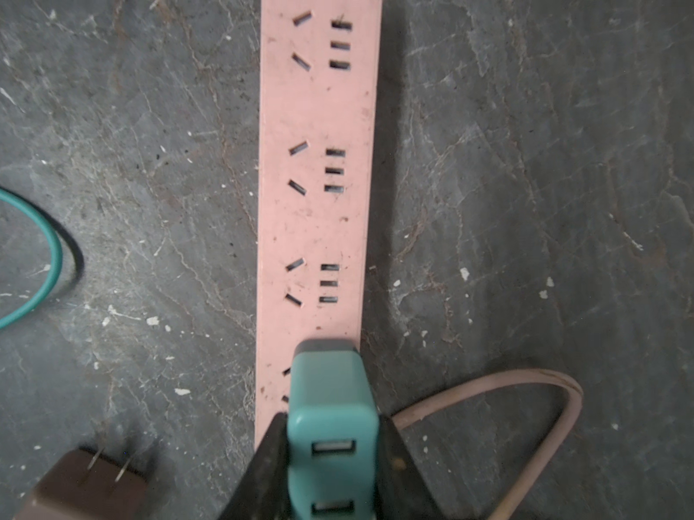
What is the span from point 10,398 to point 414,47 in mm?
243

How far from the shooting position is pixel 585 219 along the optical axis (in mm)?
169

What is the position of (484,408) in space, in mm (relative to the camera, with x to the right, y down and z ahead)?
(81, 82, 175)

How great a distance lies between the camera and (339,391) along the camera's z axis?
8.0 centimetres

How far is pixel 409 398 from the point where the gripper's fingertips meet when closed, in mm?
83

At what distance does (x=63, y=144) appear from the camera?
119 mm

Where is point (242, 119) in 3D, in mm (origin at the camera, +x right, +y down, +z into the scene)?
(-47, -59, 129)

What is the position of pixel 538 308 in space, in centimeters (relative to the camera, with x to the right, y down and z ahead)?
(11.0, 2.6, 17.2)

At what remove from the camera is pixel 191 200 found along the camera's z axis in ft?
0.428

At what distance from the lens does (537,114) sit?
155 mm

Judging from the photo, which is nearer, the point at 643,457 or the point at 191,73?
the point at 191,73

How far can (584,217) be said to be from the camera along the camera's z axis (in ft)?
0.553

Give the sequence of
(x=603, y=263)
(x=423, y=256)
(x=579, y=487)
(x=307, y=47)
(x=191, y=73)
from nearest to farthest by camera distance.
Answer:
(x=307, y=47)
(x=191, y=73)
(x=423, y=256)
(x=603, y=263)
(x=579, y=487)

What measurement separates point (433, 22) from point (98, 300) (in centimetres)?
19.7

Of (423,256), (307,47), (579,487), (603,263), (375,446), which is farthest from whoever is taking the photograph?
(579,487)

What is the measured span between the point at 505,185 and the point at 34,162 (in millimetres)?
218

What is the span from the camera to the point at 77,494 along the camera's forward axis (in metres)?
0.128

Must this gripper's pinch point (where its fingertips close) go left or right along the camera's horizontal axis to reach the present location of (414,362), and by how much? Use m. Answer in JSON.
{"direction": "right", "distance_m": 0.040}

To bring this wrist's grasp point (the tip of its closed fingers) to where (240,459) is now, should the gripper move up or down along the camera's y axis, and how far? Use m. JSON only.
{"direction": "down", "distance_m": 0.048}

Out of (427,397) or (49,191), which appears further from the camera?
(427,397)

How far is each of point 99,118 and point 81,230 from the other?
46mm

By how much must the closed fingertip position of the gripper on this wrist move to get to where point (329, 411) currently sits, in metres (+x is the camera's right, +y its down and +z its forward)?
(-0.002, -0.015, -0.021)

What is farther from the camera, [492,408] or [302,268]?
[492,408]

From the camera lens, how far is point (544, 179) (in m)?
0.161

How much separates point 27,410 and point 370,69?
20.7 centimetres

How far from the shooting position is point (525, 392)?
7.03 inches

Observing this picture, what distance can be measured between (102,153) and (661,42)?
0.926 feet
